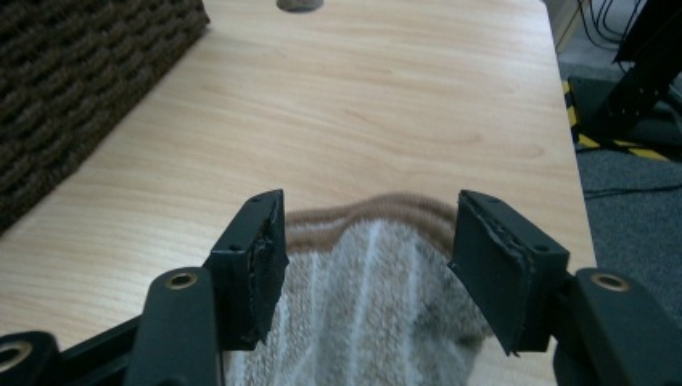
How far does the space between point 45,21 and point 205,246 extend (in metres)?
0.153

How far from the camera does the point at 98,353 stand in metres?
0.061

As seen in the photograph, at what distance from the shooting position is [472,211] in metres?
0.093

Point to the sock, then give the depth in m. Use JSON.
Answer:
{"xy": [370, 306], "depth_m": 0.155}

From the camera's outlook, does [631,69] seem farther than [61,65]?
Yes

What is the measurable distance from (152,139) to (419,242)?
0.639ft

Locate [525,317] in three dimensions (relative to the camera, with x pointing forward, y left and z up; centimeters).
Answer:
(7.2, -3.8, -2.6)

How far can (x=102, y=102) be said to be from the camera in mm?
234

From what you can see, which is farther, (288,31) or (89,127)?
(288,31)

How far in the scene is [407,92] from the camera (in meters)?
0.275

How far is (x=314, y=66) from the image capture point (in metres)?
0.295

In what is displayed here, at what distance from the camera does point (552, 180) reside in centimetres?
22.3

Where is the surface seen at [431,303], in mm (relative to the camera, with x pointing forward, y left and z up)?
(152, -40, -48)

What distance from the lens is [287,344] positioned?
0.510ft

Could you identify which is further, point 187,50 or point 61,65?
point 187,50

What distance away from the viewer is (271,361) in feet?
0.490

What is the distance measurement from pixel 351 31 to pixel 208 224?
230 mm

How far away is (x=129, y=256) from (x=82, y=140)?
9.4 cm
